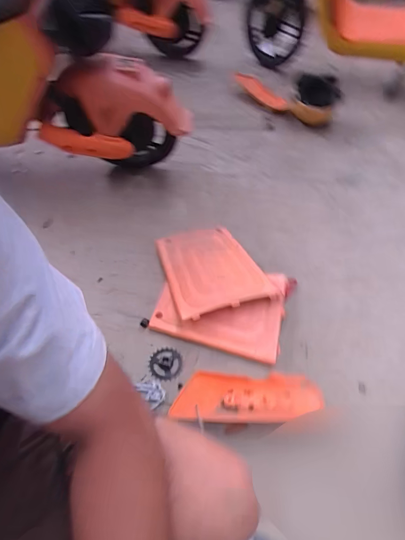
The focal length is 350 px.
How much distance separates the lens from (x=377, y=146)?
1.443 metres

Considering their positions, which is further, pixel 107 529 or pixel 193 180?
pixel 193 180

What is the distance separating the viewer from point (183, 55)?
1796 mm

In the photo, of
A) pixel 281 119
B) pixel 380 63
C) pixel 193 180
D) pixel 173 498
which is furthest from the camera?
pixel 380 63

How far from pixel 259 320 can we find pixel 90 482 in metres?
0.683

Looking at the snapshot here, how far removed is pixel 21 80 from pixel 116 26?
3.293 ft

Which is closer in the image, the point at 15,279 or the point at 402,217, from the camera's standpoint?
the point at 15,279

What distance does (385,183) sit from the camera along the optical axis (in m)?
1.368

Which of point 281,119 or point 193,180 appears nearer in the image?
point 193,180

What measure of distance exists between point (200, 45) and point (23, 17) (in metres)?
1.243

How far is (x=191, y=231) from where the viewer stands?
1127mm

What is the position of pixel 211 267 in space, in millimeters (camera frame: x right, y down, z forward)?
(26, -7, 1013)

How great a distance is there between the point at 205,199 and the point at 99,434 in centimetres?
104.4

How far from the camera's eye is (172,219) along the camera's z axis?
3.982ft

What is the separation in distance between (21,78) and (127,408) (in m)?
0.969

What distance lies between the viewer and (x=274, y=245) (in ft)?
3.815

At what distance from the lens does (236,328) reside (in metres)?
0.912

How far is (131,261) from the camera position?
3.499 feet

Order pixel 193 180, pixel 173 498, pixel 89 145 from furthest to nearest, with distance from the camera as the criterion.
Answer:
1. pixel 193 180
2. pixel 89 145
3. pixel 173 498

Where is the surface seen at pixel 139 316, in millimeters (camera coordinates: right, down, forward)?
(-172, 128, 950)

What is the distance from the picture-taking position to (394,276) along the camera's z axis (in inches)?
43.91

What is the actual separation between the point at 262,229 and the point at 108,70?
2.132ft

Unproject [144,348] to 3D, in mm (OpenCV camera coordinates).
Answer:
(-150, 203, 901)
